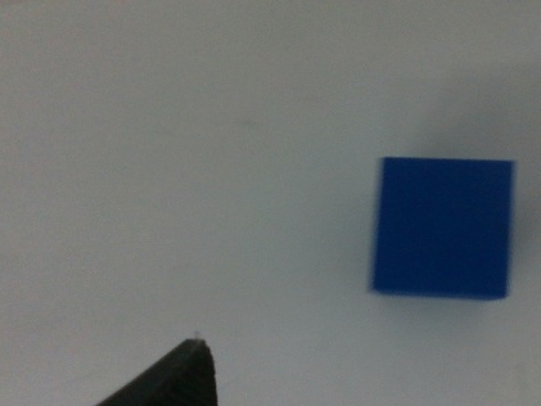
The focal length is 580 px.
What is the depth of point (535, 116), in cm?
26.1
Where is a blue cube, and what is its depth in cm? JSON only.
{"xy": [445, 198], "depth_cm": 20.7}
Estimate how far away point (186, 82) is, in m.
0.282
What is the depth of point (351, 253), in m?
0.260
